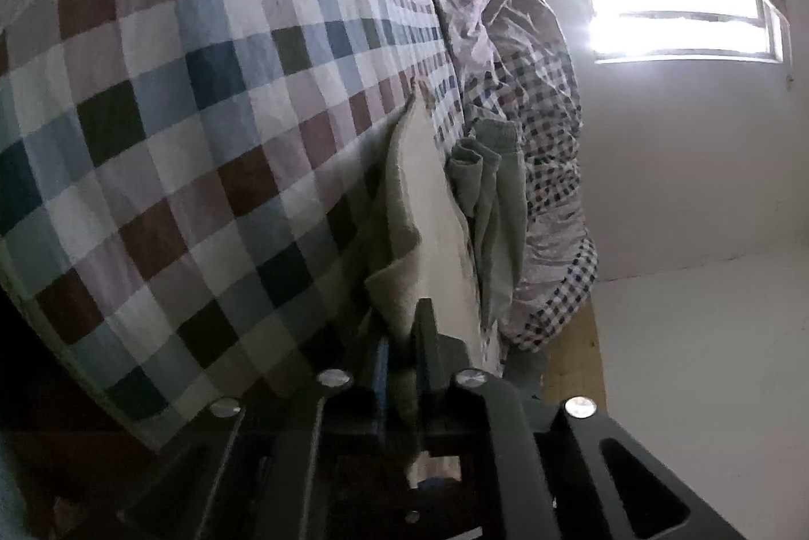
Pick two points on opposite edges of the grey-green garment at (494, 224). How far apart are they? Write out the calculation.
Actual span ≈ 45.2 cm
Edges: (475, 106), (509, 311)
Apparent span = sqrt((509 - 475)^2 + (311 - 106)^2) = 208 px
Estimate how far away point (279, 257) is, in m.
0.162
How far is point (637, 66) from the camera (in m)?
1.134
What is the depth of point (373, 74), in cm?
23.5
